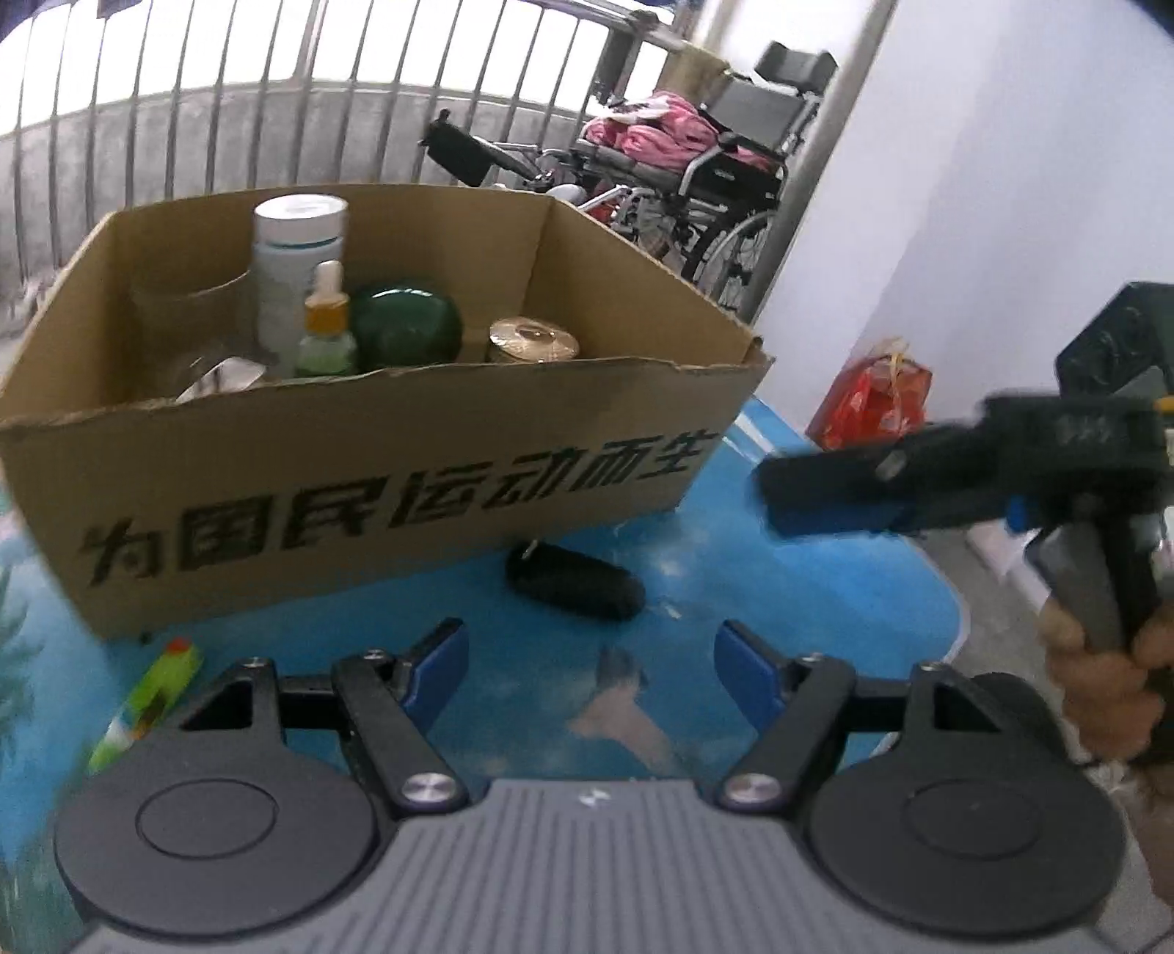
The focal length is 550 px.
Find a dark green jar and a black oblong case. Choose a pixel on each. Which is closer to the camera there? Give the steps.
Dark green jar: at (408, 327), depth ≈ 28.1 cm
Black oblong case: at (577, 580), depth ≈ 23.5 cm
Comparison: 23.5 < 28.1
Closer to the camera: black oblong case
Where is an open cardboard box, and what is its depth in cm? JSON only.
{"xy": [382, 470], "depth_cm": 17.2}
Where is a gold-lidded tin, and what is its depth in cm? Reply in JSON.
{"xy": [534, 340], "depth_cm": 31.2}
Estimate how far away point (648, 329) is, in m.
0.297
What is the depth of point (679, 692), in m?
0.226
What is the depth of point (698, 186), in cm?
124.5
